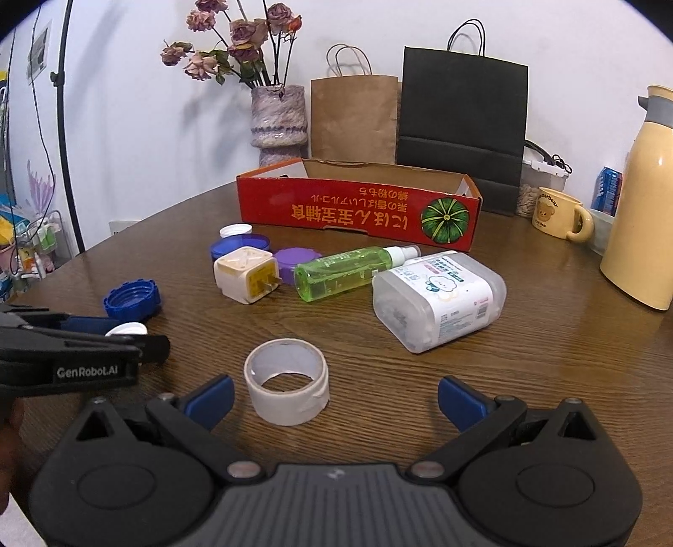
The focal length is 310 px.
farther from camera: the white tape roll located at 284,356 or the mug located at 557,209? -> That would be the mug.
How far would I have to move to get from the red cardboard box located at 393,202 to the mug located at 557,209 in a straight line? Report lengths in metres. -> About 0.343 m.
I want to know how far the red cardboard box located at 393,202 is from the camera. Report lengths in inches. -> The depth is 14.1 in.
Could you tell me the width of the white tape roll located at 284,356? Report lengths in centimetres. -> Somewhere near 4.2 cm.
